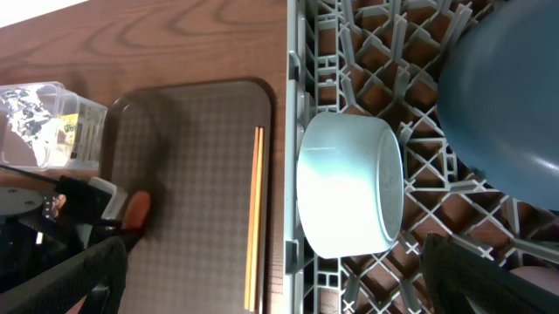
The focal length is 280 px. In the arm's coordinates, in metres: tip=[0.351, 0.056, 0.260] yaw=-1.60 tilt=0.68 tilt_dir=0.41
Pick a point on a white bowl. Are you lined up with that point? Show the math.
White bowl: at (350, 177)
Where the gripper would land if lowered straight down: (326, 233)
Gap right in the image ~ 0.018 m
Gap up in the image ~ 0.036 m
Image right, in the arm's axes = (cos(yaw), sin(yaw)) = (cos(-1.60), sin(-1.60)) = (-0.029, -1.000)
Image up, in the arm's axes = (-sin(yaw), cos(yaw)) = (1.000, -0.029)
Move = gap right * image right + gap up * image up = 0.018 * (-0.029, -1.000) + 0.036 * (1.000, -0.029) = (0.035, -0.019) m
Goal = tip + move = (0.351, 0.056) + (0.035, -0.019) = (0.386, 0.037) m
Distance to move = sqrt(0.035**2 + (-0.019)**2) = 0.040 m
Lined up (within 0.02 m)? 0.040 >= 0.02, so no
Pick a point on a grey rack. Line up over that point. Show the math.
Grey rack: at (369, 44)
Where the gripper would land if lowered straight down: (326, 233)
Gap right in the image ~ 0.036 m
Gap up in the image ~ 0.218 m
Image right, in the arm's axes = (cos(yaw), sin(yaw)) = (cos(-1.60), sin(-1.60)) = (-0.029, -1.000)
Image up, in the arm's axes = (-sin(yaw), cos(yaw)) = (1.000, -0.029)
Move = gap right * image right + gap up * image up = 0.036 * (-0.029, -1.000) + 0.218 * (1.000, -0.029) = (0.217, -0.042) m
Goal = tip + move = (0.351, 0.056) + (0.217, -0.042) = (0.568, 0.014) m
Distance to move = sqrt(0.217**2 + (-0.042)**2) = 0.221 m
Already lined up (within 0.02 m)? 0.221 >= 0.02, so no
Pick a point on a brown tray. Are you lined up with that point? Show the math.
Brown tray: at (179, 138)
Where the gripper would land if lowered straight down: (326, 233)
Gap right in the image ~ -0.250 m
Gap up in the image ~ 0.120 m
Image right, in the arm's axes = (cos(yaw), sin(yaw)) = (cos(-1.60), sin(-1.60)) = (-0.029, -1.000)
Image up, in the arm's axes = (-sin(yaw), cos(yaw)) = (1.000, -0.029)
Move = gap right * image right + gap up * image up = -0.250 * (-0.029, -1.000) + 0.120 * (1.000, -0.029) = (0.127, 0.247) m
Goal = tip + move = (0.351, 0.056) + (0.127, 0.247) = (0.478, 0.303) m
Distance to move = sqrt(0.127**2 + 0.247**2) = 0.278 m
Lined up (within 0.02 m)? 0.278 >= 0.02, so no
